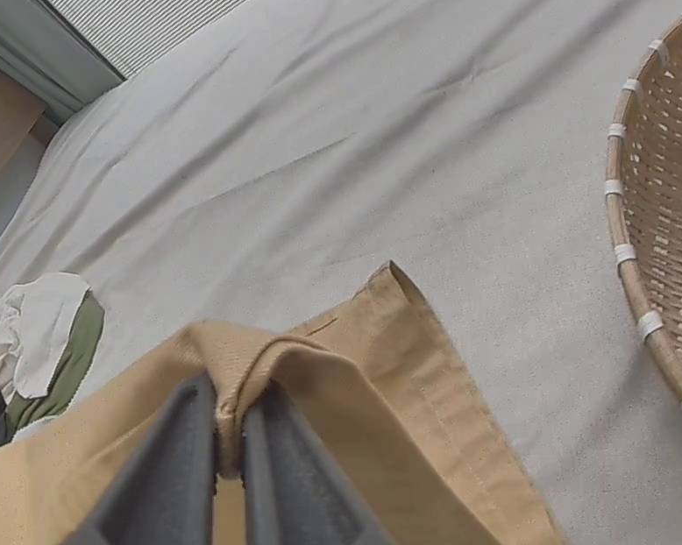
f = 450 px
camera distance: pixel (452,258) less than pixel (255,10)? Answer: Yes.
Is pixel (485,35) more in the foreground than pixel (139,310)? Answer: Yes.
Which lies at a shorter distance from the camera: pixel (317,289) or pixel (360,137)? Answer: Pixel (317,289).
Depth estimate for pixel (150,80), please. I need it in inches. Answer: Approximately 37.3 inches.
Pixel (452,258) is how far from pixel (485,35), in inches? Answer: Approximately 9.6 inches.
